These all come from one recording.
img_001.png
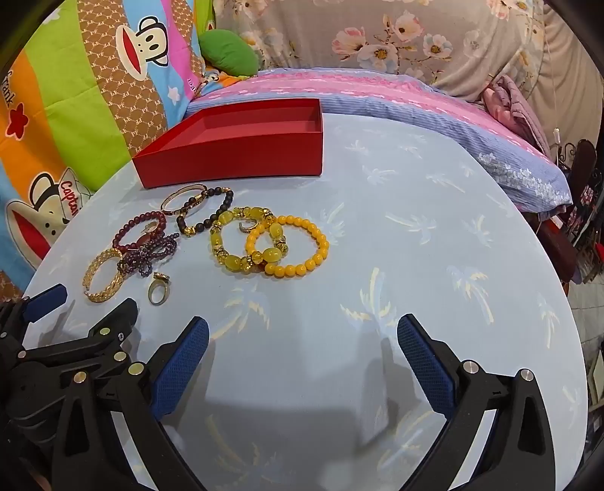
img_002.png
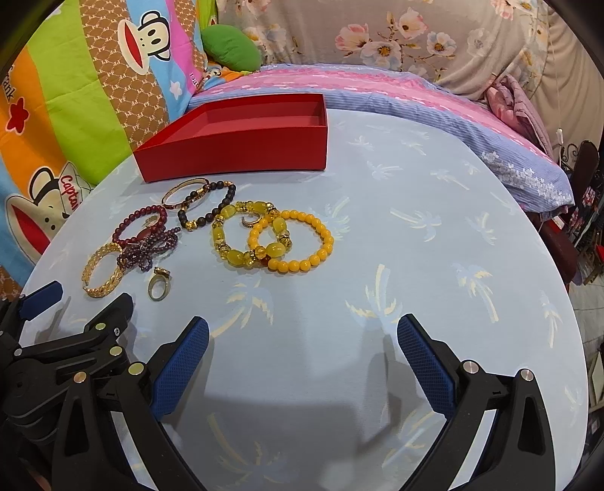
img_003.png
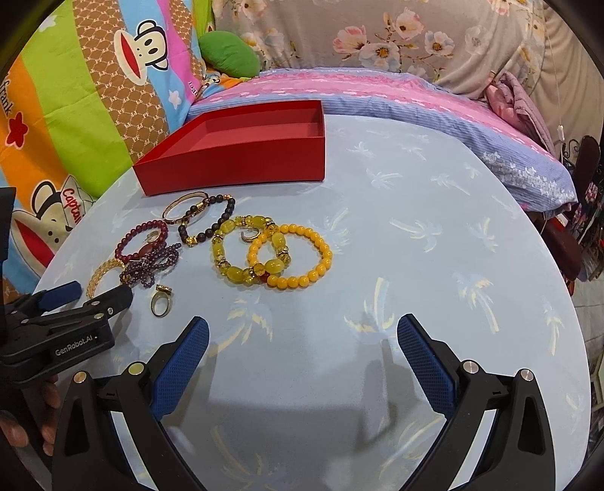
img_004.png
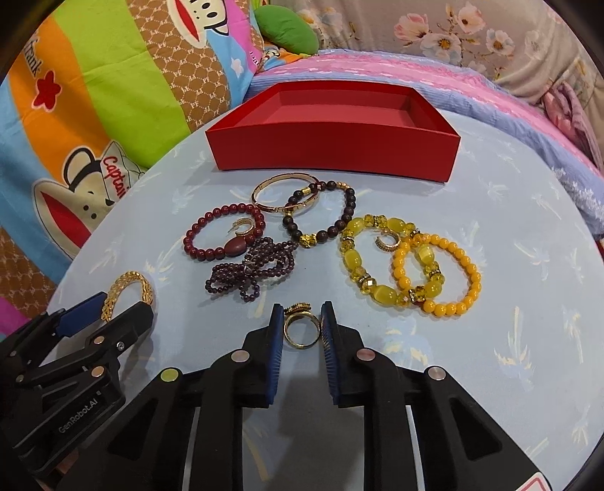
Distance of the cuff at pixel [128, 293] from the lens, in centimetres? Approximately 15.0 cm.
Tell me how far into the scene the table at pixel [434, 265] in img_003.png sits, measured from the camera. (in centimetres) I'd say 16.5 cm.
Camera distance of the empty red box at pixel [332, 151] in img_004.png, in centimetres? It's roughly 19.4 cm from the lens.
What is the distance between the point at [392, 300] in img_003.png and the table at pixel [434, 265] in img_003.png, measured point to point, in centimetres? Estimated: 5.2 cm.
